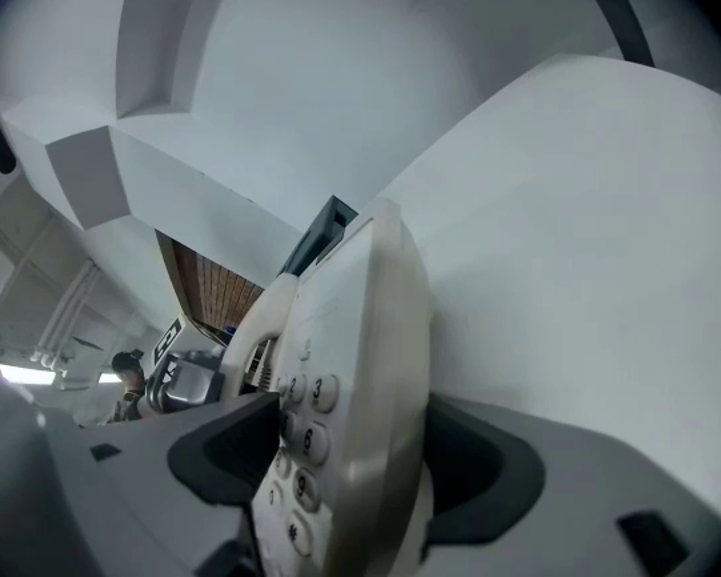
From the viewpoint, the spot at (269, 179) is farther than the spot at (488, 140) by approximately 212 millimeters.
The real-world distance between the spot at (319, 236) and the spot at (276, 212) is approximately 290 millimeters.
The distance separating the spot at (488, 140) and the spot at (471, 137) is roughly 36 millimeters.
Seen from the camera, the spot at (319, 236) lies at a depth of 228 millimeters.
